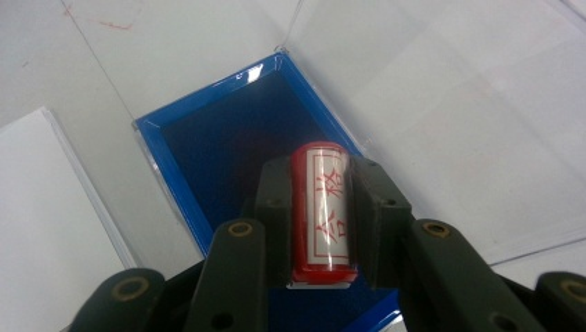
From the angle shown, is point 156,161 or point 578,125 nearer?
point 156,161

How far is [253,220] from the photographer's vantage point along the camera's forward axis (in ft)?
0.242

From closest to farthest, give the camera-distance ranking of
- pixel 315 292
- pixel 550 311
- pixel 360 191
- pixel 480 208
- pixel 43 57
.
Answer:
pixel 550 311
pixel 360 191
pixel 315 292
pixel 480 208
pixel 43 57

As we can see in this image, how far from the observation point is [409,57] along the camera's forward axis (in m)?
0.182

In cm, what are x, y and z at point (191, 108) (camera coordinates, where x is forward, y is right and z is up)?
(14.5, -4.9, 2.8)

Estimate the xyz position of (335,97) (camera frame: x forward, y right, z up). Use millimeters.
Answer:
(170, 24, 38)

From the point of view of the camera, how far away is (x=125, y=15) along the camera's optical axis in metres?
0.184

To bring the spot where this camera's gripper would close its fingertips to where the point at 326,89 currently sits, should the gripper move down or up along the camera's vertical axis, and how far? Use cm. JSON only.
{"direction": "up", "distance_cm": 5.0}

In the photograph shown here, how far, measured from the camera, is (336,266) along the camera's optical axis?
79 mm

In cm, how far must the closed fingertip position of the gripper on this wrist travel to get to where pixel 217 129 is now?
5.9

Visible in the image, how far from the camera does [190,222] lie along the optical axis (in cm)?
12.7

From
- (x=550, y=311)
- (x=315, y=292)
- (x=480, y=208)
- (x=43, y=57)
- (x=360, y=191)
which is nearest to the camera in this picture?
(x=550, y=311)

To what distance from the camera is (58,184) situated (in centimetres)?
14.2

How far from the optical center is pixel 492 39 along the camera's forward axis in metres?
0.190

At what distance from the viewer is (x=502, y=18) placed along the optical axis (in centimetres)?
19.8

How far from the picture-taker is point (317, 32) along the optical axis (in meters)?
0.186

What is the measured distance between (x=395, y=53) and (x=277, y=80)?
8.1cm

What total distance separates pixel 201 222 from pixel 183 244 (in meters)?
0.021

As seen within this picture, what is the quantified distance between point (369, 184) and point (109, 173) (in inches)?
5.15

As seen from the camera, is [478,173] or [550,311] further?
[478,173]

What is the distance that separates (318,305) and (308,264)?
48 millimetres

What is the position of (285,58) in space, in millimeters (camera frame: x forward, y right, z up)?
(155, -4, 55)

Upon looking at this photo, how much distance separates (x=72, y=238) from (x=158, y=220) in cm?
3.7

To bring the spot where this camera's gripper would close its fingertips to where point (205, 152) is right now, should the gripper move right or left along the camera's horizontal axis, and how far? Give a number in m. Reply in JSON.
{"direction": "left", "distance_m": 0.049}

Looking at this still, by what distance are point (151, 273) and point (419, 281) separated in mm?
57

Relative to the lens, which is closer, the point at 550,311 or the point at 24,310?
the point at 550,311

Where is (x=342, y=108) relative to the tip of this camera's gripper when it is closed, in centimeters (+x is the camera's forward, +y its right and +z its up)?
(5.6, 1.9, 3.8)
